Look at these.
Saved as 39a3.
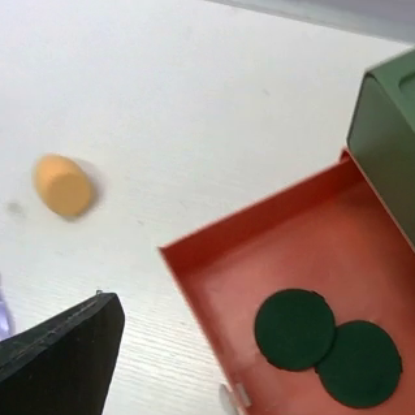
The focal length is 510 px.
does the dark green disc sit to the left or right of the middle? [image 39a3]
right
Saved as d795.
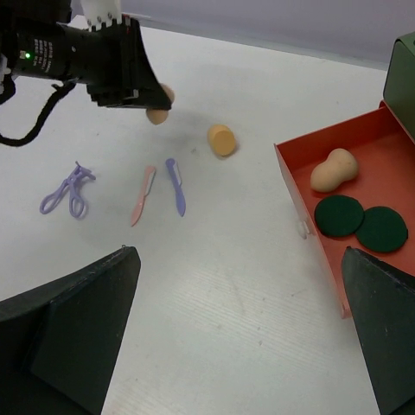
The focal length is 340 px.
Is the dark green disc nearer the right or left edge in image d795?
right
